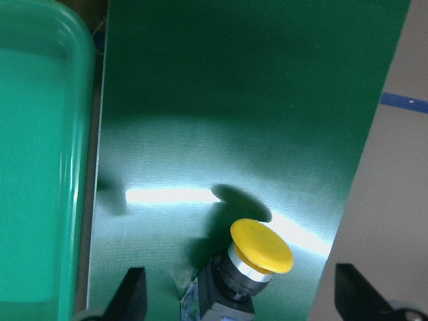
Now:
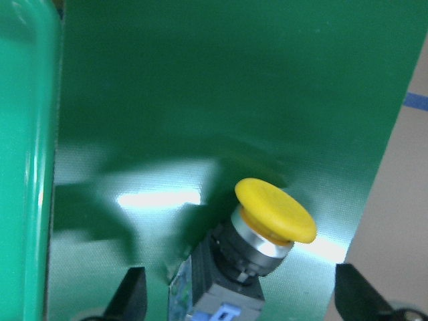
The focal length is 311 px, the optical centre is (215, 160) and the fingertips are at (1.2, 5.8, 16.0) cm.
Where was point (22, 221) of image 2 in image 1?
[58, 211]
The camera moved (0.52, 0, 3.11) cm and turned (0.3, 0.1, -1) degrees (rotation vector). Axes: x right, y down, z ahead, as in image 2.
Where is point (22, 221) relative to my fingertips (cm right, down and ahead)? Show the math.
In image 1: (58, 211)
Lens distortion: small
With the camera's turn undone = (58, 211) rotated by (-0.3, -0.1, 1) degrees = (56, 210)
Parallax in x = 56 − 22 = 34 px
Pixels from centre = 56 − 215 = -159 px
Depth = (focal length × move right − pixels from centre × move ahead) ÷ parallax = (311 × 0.52 − (-159) × 3.11) ÷ 34 = (161.72 − (-494.49)) ÷ 34 = 656.21 ÷ 34 = 19.3 cm
Right of the camera = (x − centre x) × depth ÷ focal length = (22 − 215) × 19.3 ÷ 311 = -12.0 cm
Down from the camera = (y − centre y) × depth ÷ focal length = (221 − 160) × 19.3 ÷ 311 = 3.8 cm
From the fingertips = (right, down, depth) − fingertips = (-12.0, 3.8, 19.3) − (1.2, 5.8, 16.0) = (-13.2, -2.0, 3.3) cm
If I closed now, would that point be between the fingertips? no
